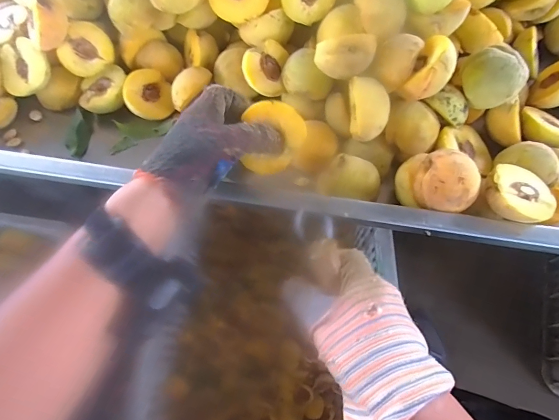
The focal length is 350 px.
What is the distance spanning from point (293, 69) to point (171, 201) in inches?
8.81

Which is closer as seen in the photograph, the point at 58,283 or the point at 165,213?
the point at 58,283

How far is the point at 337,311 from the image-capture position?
0.251 m

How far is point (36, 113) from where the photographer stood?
1.619 feet

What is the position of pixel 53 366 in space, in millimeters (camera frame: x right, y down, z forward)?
(-150, 103, 241)

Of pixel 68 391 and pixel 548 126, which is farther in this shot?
pixel 548 126

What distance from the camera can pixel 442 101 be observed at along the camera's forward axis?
38.8cm

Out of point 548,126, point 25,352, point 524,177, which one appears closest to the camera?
point 25,352

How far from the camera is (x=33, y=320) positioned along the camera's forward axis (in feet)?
0.776

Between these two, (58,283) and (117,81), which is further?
(117,81)

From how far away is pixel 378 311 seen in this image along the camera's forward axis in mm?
238

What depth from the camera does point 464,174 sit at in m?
0.334

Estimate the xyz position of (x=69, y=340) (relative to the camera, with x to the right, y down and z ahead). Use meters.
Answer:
(-0.144, 0.089, 0.248)

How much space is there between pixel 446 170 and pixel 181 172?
9.69 inches

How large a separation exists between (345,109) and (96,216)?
284mm

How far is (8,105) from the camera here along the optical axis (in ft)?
1.547

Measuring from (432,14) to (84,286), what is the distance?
0.426 m

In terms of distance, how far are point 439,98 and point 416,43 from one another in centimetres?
6.8

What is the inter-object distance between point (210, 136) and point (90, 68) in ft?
0.914

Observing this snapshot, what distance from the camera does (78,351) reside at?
0.252 meters

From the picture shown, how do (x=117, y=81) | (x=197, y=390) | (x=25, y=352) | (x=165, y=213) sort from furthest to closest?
(x=197, y=390) → (x=117, y=81) → (x=165, y=213) → (x=25, y=352)

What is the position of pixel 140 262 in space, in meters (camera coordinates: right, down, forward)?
(-0.109, 0.041, 0.280)

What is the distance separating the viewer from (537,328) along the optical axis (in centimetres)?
71.0
